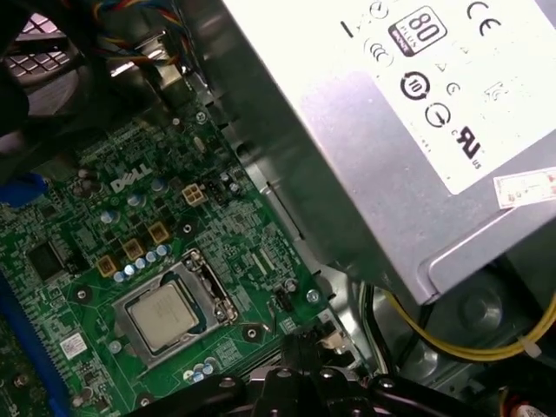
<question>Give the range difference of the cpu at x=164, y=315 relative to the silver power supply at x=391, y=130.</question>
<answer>My estimate is 12.6 cm.</answer>
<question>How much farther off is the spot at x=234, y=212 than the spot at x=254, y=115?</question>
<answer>My estimate is 8.8 cm.</answer>
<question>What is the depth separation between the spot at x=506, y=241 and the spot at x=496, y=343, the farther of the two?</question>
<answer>14.7 cm.</answer>
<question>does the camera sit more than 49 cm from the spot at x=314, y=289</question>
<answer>No.</answer>
